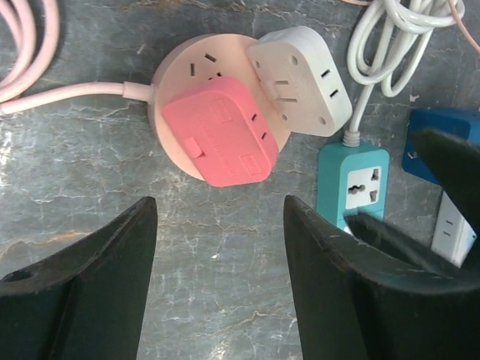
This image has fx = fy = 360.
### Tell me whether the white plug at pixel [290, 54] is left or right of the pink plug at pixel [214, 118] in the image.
Right

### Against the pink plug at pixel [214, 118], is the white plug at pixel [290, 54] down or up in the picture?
Up

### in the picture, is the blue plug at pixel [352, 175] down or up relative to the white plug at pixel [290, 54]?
Down

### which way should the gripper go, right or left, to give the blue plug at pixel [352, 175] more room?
Left

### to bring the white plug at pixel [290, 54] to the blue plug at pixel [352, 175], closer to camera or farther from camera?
Farther

